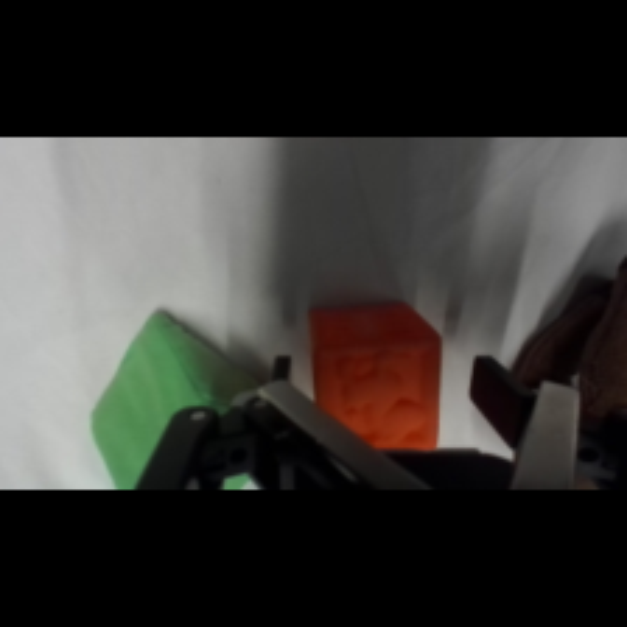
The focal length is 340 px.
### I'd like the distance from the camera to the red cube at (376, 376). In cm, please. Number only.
14.7

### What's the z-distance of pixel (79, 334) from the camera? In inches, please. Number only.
7.4

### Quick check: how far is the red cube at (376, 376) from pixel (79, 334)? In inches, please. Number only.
6.4

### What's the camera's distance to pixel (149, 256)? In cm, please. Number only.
17.8

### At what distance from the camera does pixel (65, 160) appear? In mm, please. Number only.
164

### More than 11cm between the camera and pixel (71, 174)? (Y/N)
Y

